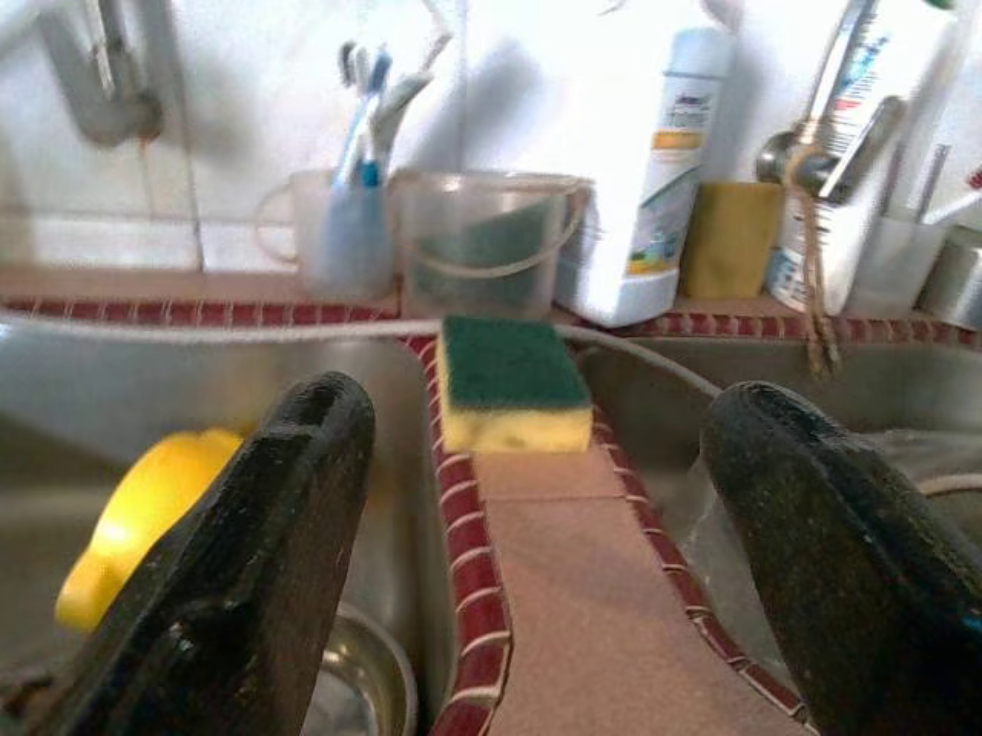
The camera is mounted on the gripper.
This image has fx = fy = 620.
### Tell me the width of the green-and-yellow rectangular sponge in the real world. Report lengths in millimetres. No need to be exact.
69 mm, roughly.

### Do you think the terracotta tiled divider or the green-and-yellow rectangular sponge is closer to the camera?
It's the terracotta tiled divider.

